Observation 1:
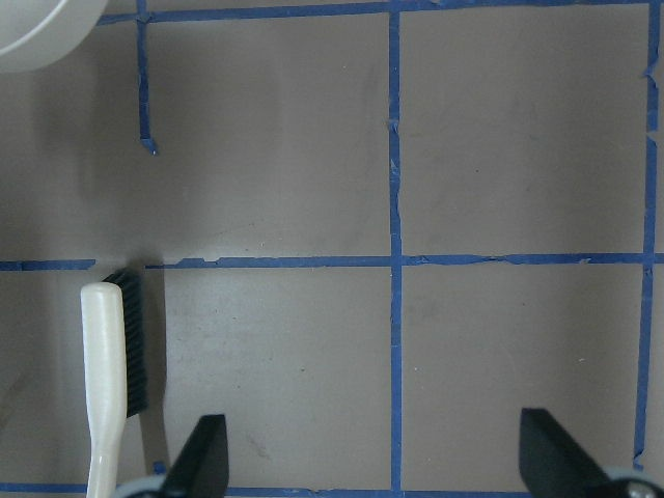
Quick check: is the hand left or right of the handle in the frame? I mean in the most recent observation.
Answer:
right
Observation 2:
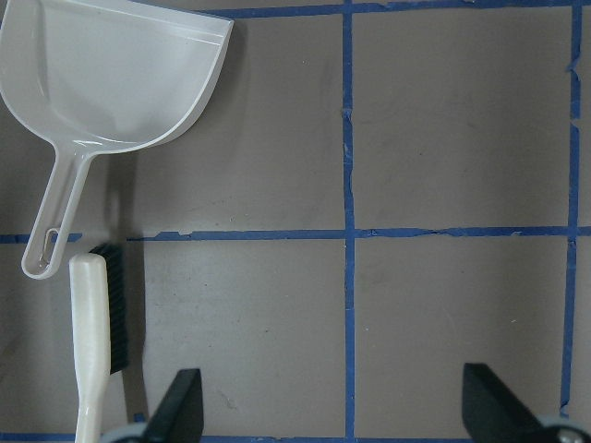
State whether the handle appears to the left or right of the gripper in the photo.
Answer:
left
